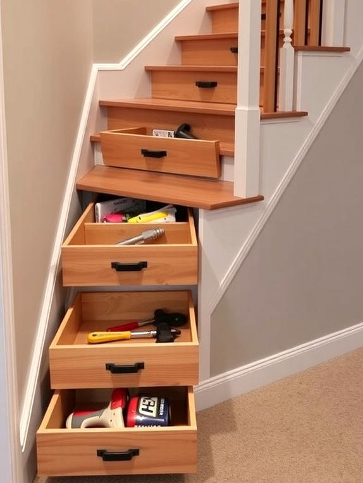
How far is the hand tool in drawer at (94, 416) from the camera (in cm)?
205.5
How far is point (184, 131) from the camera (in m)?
2.869
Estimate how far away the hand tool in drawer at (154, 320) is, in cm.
238.5
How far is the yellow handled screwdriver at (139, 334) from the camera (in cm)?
220.7
